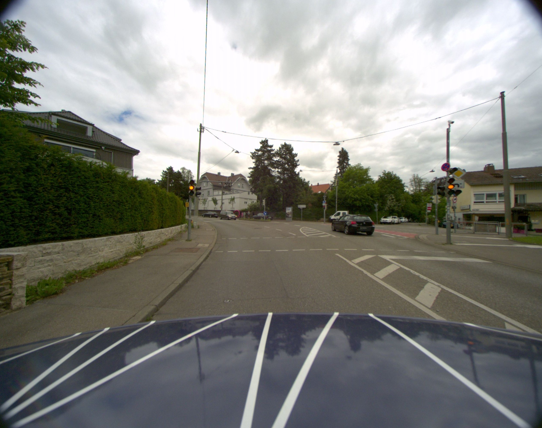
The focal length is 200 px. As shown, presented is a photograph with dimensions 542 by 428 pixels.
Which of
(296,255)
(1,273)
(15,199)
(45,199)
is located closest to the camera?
(1,273)

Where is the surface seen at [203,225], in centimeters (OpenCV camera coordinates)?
(-729, 130, 2127)

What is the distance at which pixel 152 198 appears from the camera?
9735 mm

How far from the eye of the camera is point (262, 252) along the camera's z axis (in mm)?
8386

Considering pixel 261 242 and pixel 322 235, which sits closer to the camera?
pixel 261 242

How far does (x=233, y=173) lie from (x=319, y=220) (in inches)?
1784

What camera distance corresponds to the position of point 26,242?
3934 mm

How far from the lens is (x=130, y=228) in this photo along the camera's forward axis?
24.7ft

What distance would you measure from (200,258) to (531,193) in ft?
153

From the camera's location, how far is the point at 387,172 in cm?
4455

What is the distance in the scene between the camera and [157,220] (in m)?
10.2

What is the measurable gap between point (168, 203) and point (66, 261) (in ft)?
27.3

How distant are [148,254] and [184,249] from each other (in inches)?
60.8

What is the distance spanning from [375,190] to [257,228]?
86.2 ft

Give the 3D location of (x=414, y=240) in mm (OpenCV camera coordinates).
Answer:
(8858, 1636, 12025)

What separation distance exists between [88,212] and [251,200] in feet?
172

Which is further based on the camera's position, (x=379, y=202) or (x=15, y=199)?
(x=379, y=202)

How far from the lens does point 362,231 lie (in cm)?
1183

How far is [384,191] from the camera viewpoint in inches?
1489

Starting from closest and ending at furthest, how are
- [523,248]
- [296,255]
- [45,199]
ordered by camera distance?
[45,199] < [296,255] < [523,248]

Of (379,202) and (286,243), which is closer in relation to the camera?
(286,243)

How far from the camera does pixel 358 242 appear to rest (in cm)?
1087

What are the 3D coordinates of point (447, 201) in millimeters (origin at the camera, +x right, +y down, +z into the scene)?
(31448, -2124, 34734)
